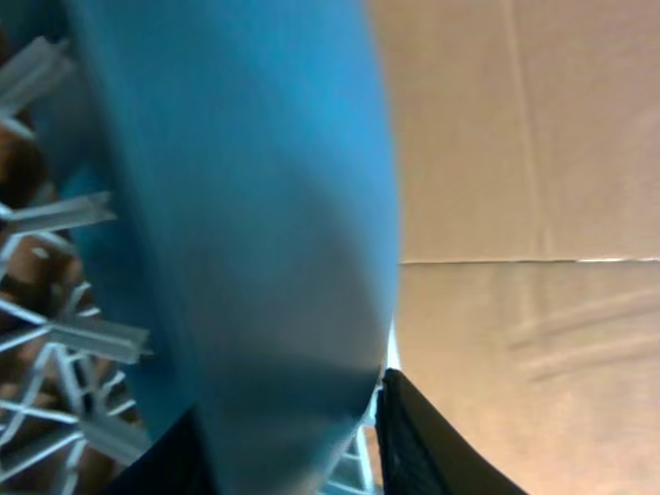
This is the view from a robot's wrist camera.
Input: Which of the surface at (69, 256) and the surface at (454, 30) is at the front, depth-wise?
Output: surface at (69, 256)
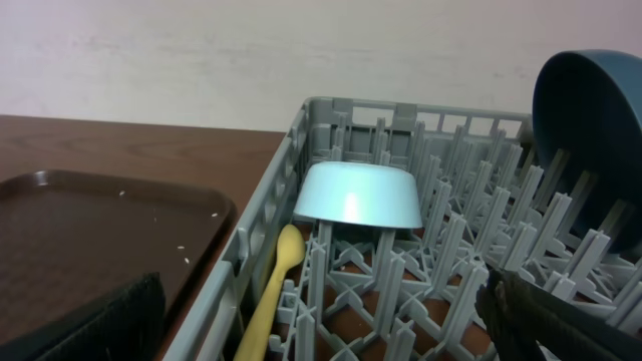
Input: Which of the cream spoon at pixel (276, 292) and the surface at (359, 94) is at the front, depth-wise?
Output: cream spoon at pixel (276, 292)
